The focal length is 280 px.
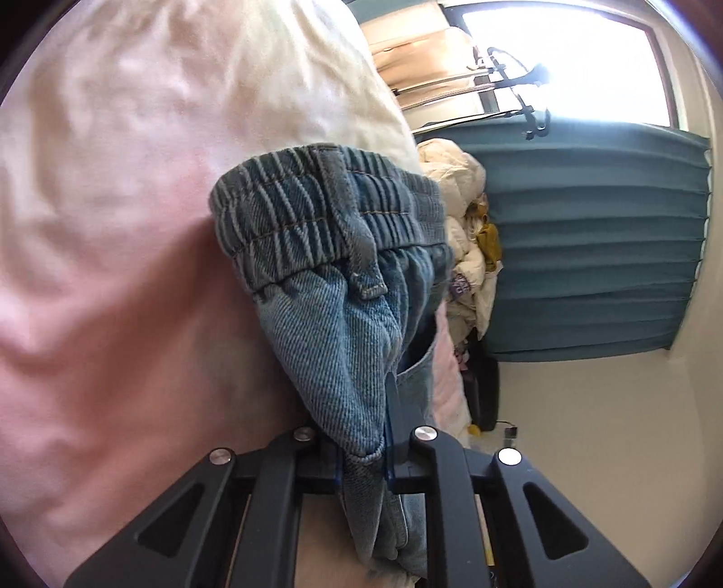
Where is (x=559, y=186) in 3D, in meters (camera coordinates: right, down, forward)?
(0.978, -0.604, 1.011)

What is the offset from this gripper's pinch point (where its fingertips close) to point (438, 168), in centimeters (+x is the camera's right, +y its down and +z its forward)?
(26.1, -50.7, 69.5)

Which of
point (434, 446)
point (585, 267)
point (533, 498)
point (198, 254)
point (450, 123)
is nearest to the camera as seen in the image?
point (533, 498)

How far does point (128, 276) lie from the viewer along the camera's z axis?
0.070 m

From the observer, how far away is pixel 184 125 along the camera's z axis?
8.0 cm

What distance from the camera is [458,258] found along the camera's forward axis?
3.255 ft

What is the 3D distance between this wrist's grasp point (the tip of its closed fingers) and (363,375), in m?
0.048

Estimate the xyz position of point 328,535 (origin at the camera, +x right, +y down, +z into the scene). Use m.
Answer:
(-0.020, 0.139, 0.126)

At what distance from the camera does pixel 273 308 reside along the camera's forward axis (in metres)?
0.085

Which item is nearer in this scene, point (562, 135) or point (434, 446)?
point (434, 446)

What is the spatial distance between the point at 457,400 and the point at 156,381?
2.177ft

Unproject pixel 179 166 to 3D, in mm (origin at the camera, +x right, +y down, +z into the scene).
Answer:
(-75, -58, 85)

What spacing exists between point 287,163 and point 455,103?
1246mm

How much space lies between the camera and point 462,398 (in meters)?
0.673

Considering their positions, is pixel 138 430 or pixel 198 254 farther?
pixel 198 254

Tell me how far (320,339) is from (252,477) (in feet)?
0.153

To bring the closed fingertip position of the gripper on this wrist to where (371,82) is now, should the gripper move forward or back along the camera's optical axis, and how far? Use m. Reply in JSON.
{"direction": "forward", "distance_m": 0.078}

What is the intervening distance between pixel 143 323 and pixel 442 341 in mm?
475

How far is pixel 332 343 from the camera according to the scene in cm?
8.0

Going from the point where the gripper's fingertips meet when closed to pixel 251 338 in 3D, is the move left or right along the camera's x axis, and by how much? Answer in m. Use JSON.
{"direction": "left", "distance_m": 0.049}

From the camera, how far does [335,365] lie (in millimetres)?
79

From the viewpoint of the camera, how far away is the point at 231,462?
0.212ft

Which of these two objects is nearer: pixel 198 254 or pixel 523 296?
pixel 198 254

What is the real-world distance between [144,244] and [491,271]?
115.7cm

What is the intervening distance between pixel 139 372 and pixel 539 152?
1.456m

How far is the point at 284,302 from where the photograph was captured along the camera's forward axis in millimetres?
84

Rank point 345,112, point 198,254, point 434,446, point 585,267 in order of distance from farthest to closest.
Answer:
point 585,267
point 345,112
point 198,254
point 434,446
